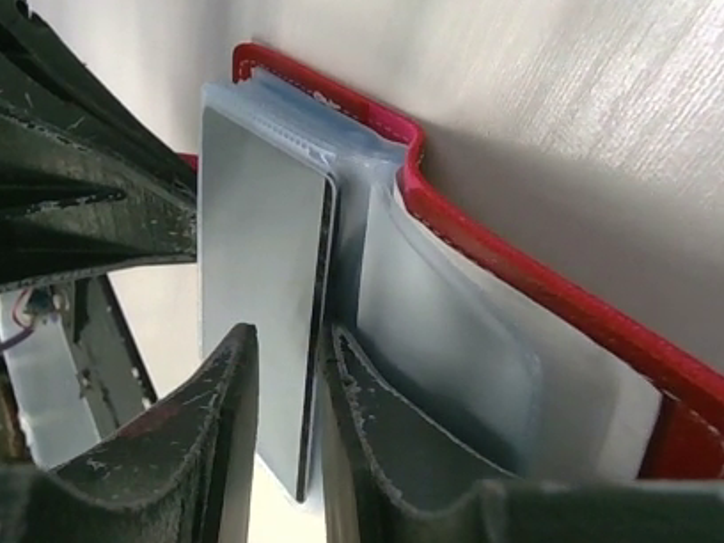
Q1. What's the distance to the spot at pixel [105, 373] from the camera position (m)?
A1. 0.400 m

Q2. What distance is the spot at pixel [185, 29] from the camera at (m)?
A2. 0.217 m

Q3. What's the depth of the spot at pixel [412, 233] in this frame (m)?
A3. 0.121 m

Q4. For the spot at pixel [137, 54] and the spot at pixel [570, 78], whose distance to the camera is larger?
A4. the spot at pixel [137, 54]

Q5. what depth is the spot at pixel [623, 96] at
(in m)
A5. 0.097 m

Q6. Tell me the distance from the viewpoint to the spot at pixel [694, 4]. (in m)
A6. 0.087 m

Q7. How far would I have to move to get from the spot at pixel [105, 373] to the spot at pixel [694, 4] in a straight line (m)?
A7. 0.379 m

